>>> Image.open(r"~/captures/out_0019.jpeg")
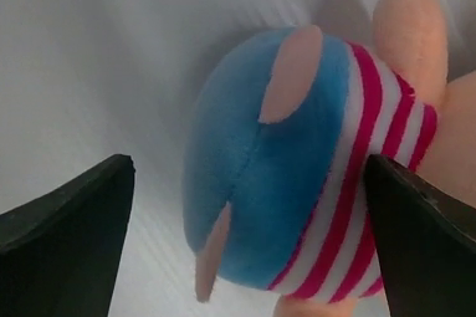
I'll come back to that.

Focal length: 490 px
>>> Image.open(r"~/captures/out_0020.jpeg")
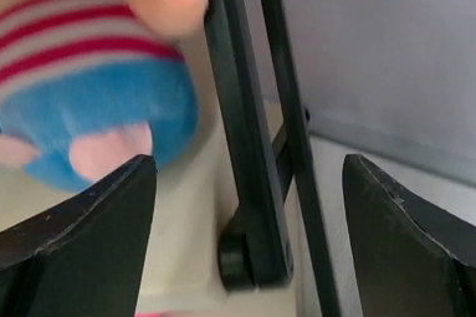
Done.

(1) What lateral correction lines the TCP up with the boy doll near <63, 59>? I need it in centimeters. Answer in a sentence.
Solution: The TCP must translate sideways to align with the boy doll near <63, 59>, by 6.6 centimetres to the left.
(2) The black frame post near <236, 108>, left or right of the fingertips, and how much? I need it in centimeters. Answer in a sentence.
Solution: The left-right offset of the black frame post near <236, 108> with respect to the end effector is 0.5 centimetres to the left.
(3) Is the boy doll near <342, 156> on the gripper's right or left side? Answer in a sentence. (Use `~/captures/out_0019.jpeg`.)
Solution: For alignment with the boy doll near <342, 156>, the direction of travel is right.
